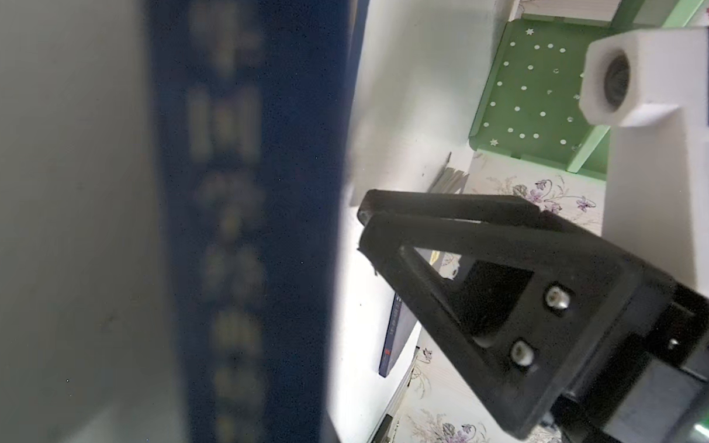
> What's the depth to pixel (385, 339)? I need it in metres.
0.431 metres
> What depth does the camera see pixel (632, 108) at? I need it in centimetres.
16.9 centimetres
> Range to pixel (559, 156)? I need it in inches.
21.8 inches
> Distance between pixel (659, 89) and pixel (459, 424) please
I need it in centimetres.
81.6 centimetres
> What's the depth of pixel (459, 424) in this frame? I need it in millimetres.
866 millimetres
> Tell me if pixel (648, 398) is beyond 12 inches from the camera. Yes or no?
no
